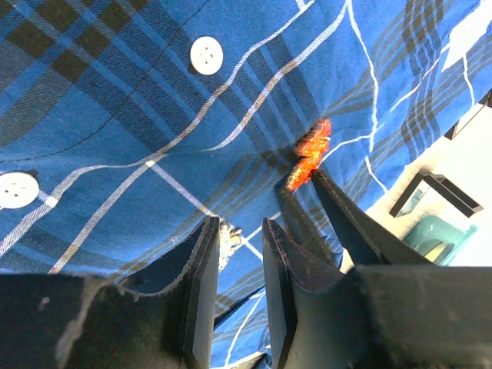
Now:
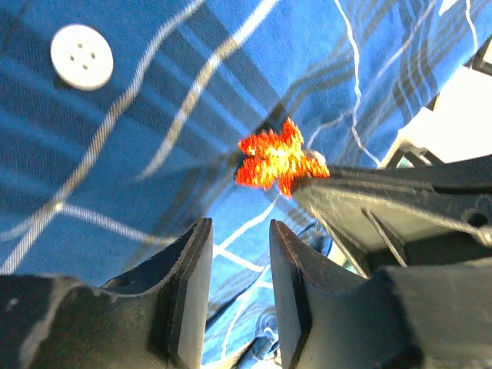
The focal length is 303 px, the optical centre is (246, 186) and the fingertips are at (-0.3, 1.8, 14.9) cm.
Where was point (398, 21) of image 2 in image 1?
[409, 70]
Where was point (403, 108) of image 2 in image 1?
[410, 146]
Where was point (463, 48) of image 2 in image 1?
[462, 102]
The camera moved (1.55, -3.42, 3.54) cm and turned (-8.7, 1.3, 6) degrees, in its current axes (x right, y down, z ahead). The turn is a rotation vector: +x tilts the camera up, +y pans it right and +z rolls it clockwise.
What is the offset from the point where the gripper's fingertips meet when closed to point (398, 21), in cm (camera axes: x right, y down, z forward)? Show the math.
Match in image 1: (409, 70)
Lens distortion: small
With the camera's turn undone = (409, 70) rotated by (8.7, -1.3, -6) degrees = (396, -2)
Disparity in y = -2 − 21 = -23 px
Pixels from centre = -2 − 186 = -188 px
Depth = (focal length × move down − pixels from centre × move ahead) / disparity = (303 × (-3.42) − (-188) × 3.54) / (-23) = (-1036.26 − (-665.52)) / (-23) = -370.74 / (-23) = 16.1 cm
Right of the camera ≈ 8.2 cm
Down from the camera ≈ -8.9 cm
From the fingertips = (right, down, depth) − fingertips = (8.2, -8.9, 16.1) − (-0.3, 1.8, 14.9) = (8.5, -10.7, 1.2) cm
Between the fingers? no
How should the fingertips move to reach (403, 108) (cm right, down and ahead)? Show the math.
Match in image 1: (410, 146)
Lens distortion: small
With the camera's turn undone = (410, 146) rotated by (8.7, -1.3, -6) degrees = (399, 81)
Disparity in y = 81 − 108 = -27 px
Pixels from centre = 81 − 186 = -105 px
Depth = (focal length × move down − pixels from centre × move ahead) / disparity = (303 × (-3.42) − (-105) × 3.54) / (-27) = (-1036.26 − (-371.7)) / (-27) = -664.56 / (-27) = 24.6 cm
Right of the camera ≈ 12.9 cm
Down from the camera ≈ -6.4 cm
From the fingertips = (right, down, depth) − fingertips = (12.9, -6.4, 24.6) − (-0.3, 1.8, 14.9) = (13.2, -8.2, 9.7) cm
Between the fingers? no
